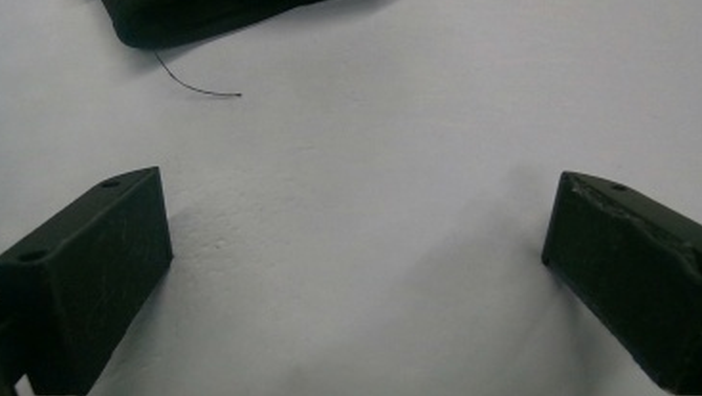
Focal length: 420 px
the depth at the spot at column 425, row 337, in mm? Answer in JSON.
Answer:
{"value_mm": 92}
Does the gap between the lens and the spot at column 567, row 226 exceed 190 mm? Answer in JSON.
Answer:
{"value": false}
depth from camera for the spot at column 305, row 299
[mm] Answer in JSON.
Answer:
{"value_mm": 93}
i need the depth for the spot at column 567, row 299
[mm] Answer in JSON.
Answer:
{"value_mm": 98}
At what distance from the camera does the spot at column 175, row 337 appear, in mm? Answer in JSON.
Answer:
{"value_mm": 88}
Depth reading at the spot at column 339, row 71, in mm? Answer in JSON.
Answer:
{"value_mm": 122}
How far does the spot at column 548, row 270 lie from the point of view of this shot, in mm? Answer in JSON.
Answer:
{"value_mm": 101}
